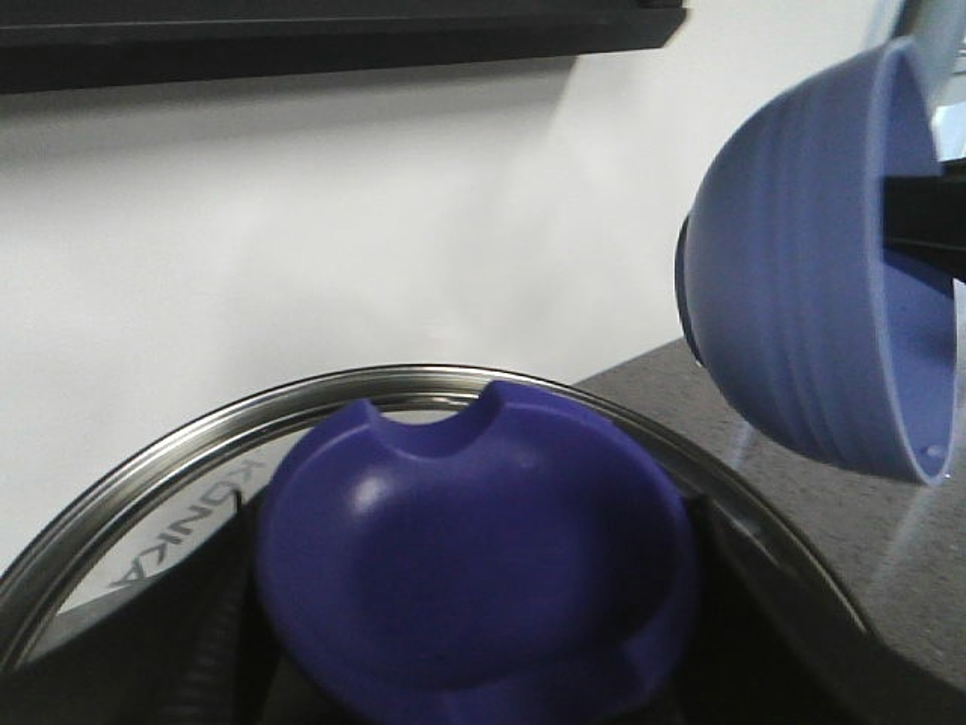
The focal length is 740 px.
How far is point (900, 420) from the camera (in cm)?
22.0
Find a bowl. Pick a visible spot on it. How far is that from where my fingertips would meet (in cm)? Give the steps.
Where the fingertips would meet: pixel (481, 544), depth ~ 11.6 cm
Bowl: pixel (800, 286), depth ~ 22.8 cm
Ahead = object depth - fingertip depth = 22.8 - 11.6 = 11.2 cm
Right of the fingertips ~ 9.7 cm
Down from the fingertips ~ -4.7 cm
Straight-line distance = sqrt(ahead**2 + right**2 + down**2) = sqrt(11.2**2 + 9.7**2 + (-4.7)**2) = 15.5 cm
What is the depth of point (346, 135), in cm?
40.3
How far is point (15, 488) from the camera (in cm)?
37.1
